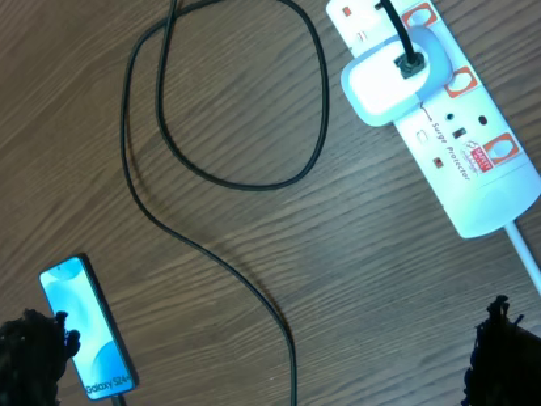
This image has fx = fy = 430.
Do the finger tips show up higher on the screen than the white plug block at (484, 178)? No.
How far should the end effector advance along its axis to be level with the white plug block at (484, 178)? 197 millimeters.
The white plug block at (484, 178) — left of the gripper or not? No.
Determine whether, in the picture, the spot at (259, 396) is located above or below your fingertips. Below.
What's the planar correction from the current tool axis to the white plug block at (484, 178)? 145 millimeters to the right / 49 millimeters down.
